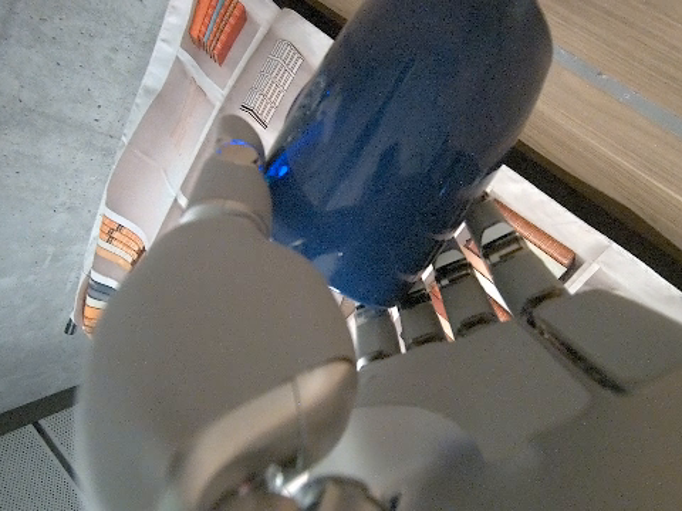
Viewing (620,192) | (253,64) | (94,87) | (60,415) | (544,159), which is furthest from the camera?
(60,415)

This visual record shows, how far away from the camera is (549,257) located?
1.328ft

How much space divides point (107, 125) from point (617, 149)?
3.619 feet

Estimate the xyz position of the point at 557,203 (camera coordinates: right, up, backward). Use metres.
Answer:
(0.294, 0.064, -0.402)

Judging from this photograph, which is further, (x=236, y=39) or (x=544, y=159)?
(x=236, y=39)

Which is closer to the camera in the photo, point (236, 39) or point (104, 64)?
point (236, 39)

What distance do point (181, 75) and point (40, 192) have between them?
1.692 ft

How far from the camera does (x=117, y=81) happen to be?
871 millimetres

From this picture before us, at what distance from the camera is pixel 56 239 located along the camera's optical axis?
0.99 metres

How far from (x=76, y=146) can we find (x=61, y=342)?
721 mm

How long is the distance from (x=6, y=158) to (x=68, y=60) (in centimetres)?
25.1

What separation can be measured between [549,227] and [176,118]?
2.375ft

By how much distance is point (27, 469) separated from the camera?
1123 mm

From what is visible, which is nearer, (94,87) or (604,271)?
(604,271)

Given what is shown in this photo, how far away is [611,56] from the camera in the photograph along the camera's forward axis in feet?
0.68

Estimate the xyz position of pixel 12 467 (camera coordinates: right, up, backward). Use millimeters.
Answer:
(-1067, -643, -1114)

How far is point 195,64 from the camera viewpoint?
2.236 feet

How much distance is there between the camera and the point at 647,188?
12.08 inches

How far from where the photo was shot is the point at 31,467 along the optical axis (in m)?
1.13

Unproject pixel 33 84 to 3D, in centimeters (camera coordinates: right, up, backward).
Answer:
(-65.3, 33.5, -76.3)

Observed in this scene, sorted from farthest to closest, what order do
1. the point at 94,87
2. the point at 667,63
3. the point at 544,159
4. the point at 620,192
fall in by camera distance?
1. the point at 94,87
2. the point at 544,159
3. the point at 620,192
4. the point at 667,63

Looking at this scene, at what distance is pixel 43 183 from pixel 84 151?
120 millimetres

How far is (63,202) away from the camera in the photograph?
0.95 meters
